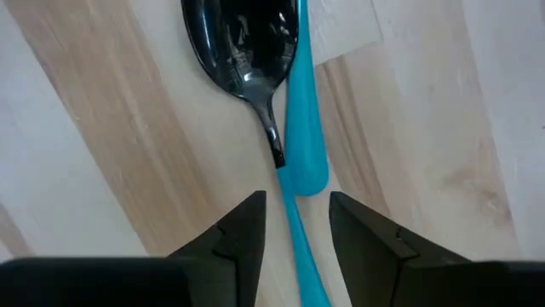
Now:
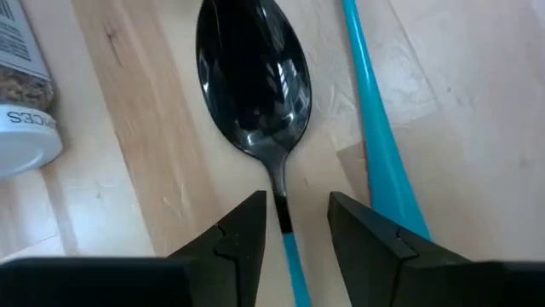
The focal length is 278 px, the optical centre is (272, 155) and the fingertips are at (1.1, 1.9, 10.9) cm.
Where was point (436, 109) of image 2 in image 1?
[379, 39]
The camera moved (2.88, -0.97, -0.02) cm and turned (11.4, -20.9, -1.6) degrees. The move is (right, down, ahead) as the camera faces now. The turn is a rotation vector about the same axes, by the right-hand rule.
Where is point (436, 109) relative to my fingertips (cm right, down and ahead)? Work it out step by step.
Same point in image 1: (379, 39)
Lens distortion: small
Corrected for the turn = (379, 39) rotated by (-11.4, 20.9, 1.6) degrees = (511, 86)
Shift in x = 511 - 436 = 75 px
Pixels from centre = 511 - 272 = 239 px
Depth = (focal length * move right - pixels from centre * move ahead) / shift = (278 * 2.88 - 239 * (-0.02)) / 75 = (800.64 - (-4.78)) / 75 = 805.42 / 75 = 10.7 cm
Right of the camera = (x - centre x) * depth / focal length = (436 - 272) * 10.7 / 278 = 6.3 cm
Down from the camera = (y - centre y) * depth / focal length = (109 - 155) * 10.7 / 278 = -1.8 cm
From the fingertips = (right, down, depth) - fingertips = (6.3, -1.8, 10.7) - (1.1, 1.9, 10.9) = (5.2, -3.7, -0.2) cm
If I closed now, would that point be between the fingertips? no
